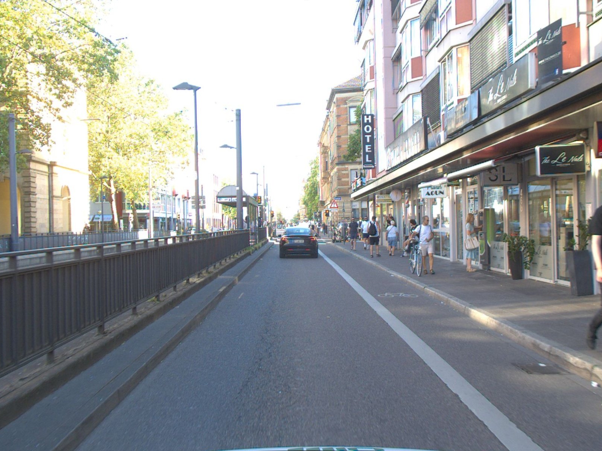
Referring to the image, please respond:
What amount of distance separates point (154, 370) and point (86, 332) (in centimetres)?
77

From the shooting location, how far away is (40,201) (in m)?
45.4

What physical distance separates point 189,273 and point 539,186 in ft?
33.7

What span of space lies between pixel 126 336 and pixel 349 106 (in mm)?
68680

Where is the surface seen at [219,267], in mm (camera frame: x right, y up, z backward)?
(-2293, -1128, -17132)

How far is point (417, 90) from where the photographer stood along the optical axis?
997 inches

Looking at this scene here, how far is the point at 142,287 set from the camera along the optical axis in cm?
844

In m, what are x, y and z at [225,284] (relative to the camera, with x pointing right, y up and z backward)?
(-1.75, -1.31, -14.21)

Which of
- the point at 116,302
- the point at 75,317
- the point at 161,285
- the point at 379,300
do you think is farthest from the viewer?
the point at 379,300

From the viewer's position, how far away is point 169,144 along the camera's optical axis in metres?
66.1

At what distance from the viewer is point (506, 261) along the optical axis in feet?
52.5

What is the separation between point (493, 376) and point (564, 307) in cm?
422

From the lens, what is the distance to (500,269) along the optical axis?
16.7 m

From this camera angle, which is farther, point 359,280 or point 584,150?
point 359,280

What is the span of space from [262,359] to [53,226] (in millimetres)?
44411

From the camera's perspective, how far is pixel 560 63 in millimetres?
10411

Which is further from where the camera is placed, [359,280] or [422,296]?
[359,280]

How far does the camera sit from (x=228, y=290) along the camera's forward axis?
13.7 meters

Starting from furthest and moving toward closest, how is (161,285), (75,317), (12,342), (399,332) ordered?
1. (161,285)
2. (399,332)
3. (75,317)
4. (12,342)

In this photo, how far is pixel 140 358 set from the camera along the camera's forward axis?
638cm

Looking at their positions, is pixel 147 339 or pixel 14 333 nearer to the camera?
pixel 14 333

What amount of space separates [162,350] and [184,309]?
3.11 metres

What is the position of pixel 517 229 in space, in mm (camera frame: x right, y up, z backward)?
(5223, -99, -14606)
